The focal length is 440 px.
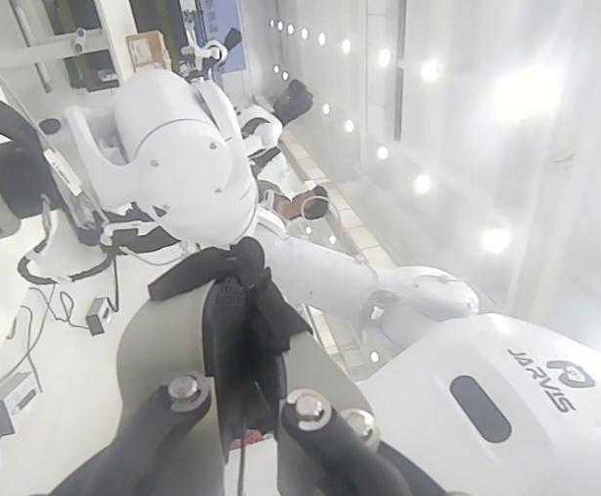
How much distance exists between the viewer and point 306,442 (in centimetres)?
8.2

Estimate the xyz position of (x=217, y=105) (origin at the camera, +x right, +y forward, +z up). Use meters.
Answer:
(-0.067, 0.347, 0.106)

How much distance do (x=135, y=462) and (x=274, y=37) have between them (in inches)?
292.68

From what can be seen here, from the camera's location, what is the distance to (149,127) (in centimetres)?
32.1

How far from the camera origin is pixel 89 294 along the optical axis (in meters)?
2.484

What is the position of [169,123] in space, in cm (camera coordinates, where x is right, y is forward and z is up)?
(-9.7, 31.8, 8.7)

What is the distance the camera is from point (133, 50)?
217.5 centimetres

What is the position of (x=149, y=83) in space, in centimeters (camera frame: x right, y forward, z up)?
(-12.1, 34.8, 12.5)

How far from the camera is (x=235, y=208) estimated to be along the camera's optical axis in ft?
1.302

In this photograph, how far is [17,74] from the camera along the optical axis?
2.162m

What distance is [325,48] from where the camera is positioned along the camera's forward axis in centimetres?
701.3

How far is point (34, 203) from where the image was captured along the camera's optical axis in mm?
312

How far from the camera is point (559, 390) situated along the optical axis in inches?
14.56
